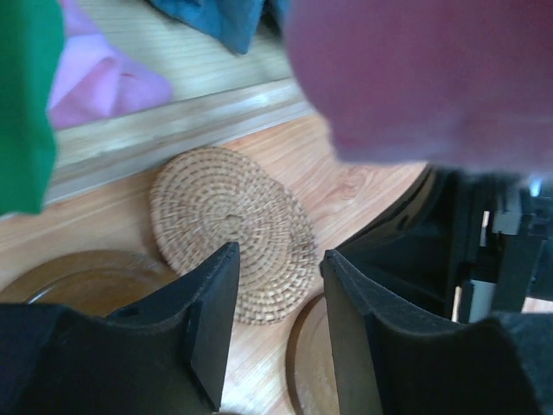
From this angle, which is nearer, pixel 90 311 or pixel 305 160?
pixel 90 311

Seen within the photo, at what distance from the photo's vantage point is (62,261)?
0.165 m

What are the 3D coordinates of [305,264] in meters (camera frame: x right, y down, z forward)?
(0.018, 0.041, 0.257)

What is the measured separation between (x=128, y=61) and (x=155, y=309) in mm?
186

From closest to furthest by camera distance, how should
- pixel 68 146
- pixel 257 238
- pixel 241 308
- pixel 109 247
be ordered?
pixel 68 146 < pixel 109 247 < pixel 241 308 < pixel 257 238

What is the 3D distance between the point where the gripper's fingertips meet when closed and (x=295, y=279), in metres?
0.104

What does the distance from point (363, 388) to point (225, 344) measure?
58mm

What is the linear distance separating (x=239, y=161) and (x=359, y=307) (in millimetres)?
181

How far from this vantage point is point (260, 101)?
21.2cm

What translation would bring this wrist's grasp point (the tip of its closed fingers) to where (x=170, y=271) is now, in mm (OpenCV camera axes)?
(-64, 17, 47)

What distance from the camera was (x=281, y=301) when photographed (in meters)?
0.235

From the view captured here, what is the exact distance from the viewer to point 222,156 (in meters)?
0.237

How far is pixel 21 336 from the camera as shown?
3.2 cm

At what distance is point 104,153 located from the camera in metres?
0.151

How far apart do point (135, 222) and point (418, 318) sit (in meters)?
0.173

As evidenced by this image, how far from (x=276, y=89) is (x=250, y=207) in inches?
3.25

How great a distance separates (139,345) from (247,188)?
0.654 feet

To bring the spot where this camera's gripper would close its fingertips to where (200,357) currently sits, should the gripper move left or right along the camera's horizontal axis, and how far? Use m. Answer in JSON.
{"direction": "left", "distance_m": 0.020}

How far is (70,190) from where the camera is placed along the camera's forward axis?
0.568 ft

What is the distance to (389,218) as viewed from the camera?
17.7 cm

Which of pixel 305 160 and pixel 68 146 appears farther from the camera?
pixel 305 160

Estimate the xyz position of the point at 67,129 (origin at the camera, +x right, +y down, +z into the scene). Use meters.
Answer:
(-0.091, -0.035, 0.143)

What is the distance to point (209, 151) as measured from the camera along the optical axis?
0.230 m

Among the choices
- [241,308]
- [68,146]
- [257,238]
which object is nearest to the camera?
[68,146]

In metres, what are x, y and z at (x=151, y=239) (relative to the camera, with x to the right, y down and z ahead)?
(-0.078, 0.018, 0.201)

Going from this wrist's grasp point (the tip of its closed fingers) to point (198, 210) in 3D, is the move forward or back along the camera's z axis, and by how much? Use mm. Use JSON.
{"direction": "forward", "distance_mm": 69}
